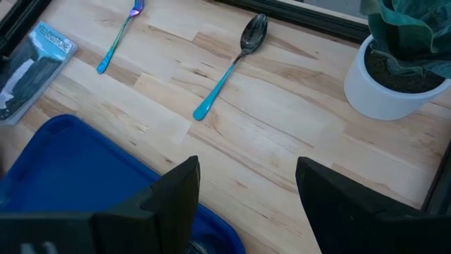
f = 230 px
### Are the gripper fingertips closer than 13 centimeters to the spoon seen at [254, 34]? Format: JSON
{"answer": false}

